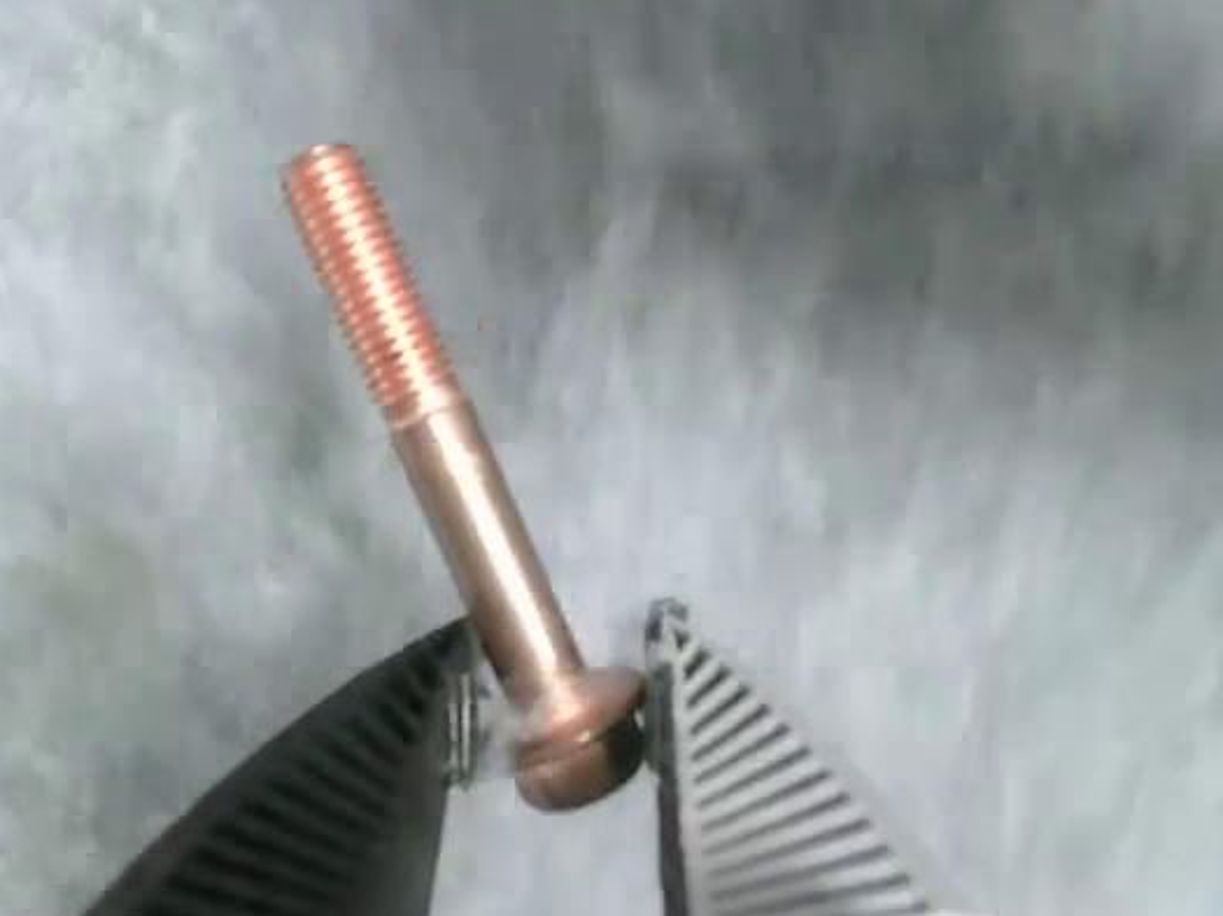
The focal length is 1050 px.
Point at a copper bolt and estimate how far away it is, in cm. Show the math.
Pixel: (581, 742)
Opposite edges: (348, 147), (603, 793)
Size in the image = √((603 − 348)² + (793 − 147)²) = 695 px
True size ≈ 7.9 cm
Distance = focal length × true size ÷ size in the image = 1050 × 7.9 ÷ 695 = 11.9 cm
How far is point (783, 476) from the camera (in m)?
0.174
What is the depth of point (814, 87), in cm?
15.4
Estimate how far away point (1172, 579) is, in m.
0.171
